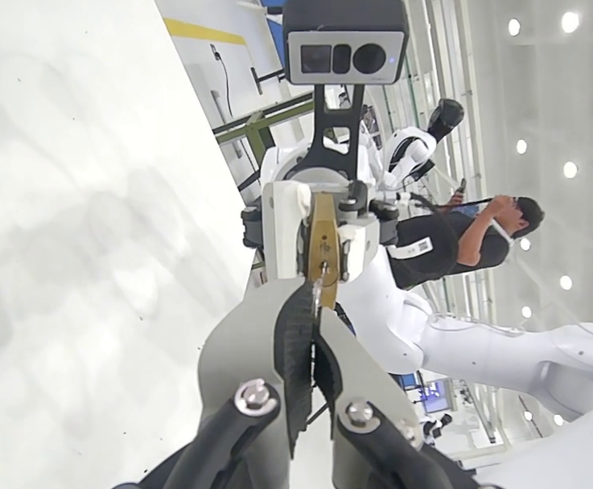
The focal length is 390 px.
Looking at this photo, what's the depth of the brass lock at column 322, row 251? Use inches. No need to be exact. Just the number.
6

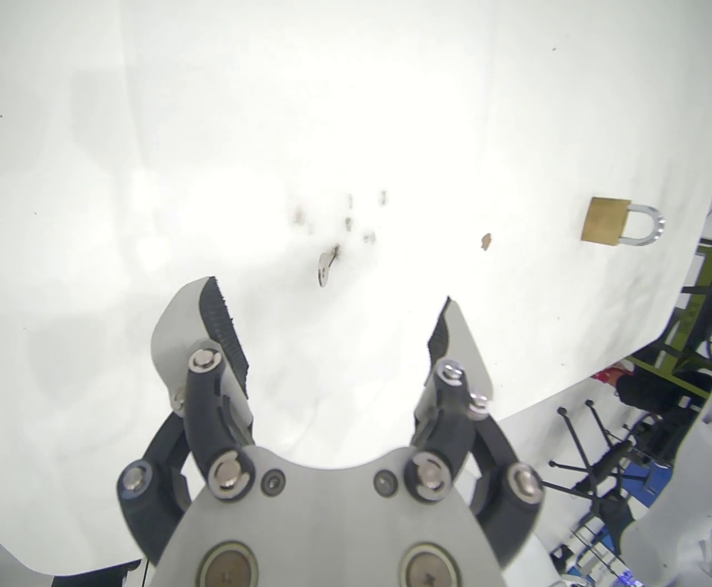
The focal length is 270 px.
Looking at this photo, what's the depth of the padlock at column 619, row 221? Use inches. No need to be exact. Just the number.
9

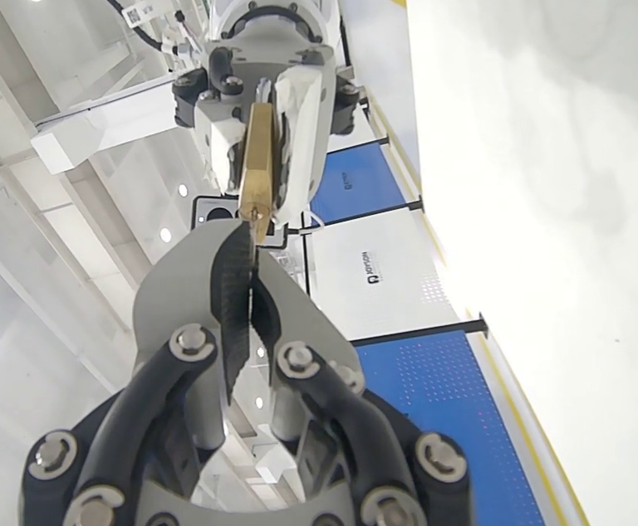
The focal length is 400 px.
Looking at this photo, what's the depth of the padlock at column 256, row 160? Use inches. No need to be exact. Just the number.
5

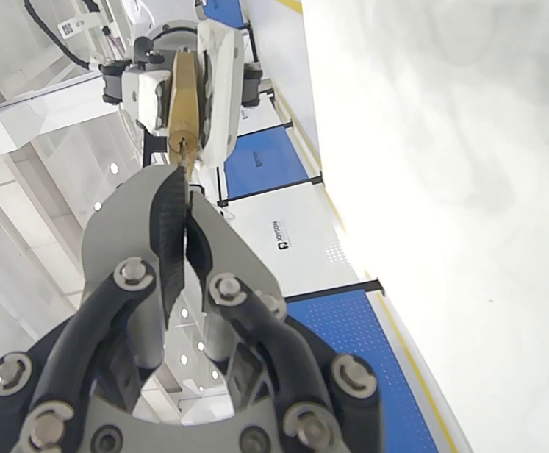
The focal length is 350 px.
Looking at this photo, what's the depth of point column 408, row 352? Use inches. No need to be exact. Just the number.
95

